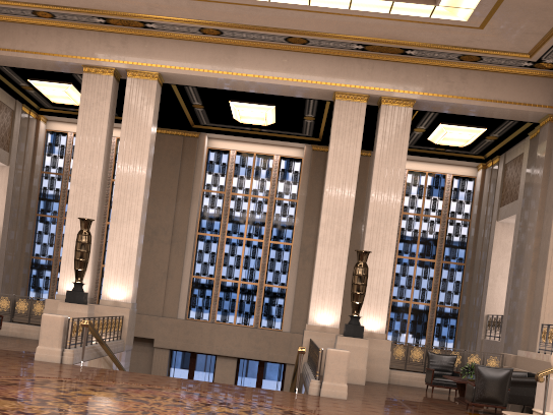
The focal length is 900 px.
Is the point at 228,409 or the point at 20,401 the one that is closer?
the point at 20,401

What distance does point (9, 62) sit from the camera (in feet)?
70.0

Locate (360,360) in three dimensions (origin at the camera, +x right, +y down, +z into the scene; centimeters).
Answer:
(174, 317, 1845)

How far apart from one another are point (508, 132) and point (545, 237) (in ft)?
14.3

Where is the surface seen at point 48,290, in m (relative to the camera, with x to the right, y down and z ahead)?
(-7.13, 2.57, 27.59)

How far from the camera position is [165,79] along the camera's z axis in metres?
21.3

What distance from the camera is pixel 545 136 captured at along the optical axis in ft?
68.0

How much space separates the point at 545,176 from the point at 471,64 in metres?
2.97

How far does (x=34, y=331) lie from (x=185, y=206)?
8.23 m

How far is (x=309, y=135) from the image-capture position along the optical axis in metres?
26.8

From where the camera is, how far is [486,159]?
2689cm

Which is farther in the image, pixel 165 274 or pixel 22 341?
pixel 165 274

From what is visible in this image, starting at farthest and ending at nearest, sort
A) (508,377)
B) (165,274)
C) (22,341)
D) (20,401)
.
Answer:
(165,274) > (22,341) > (508,377) > (20,401)

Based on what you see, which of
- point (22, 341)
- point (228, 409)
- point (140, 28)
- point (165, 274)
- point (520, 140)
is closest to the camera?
point (228, 409)

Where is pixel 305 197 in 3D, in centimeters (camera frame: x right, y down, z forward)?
(86, -26, 2727)

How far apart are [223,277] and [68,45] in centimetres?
953

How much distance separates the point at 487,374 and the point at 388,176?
21.3ft

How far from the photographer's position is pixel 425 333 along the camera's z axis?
1077 inches

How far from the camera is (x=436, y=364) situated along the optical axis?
62.3 ft

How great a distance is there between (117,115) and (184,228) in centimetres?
389

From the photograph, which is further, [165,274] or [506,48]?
[165,274]

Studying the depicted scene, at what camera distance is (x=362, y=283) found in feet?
61.7

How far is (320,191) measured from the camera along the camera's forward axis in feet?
89.4
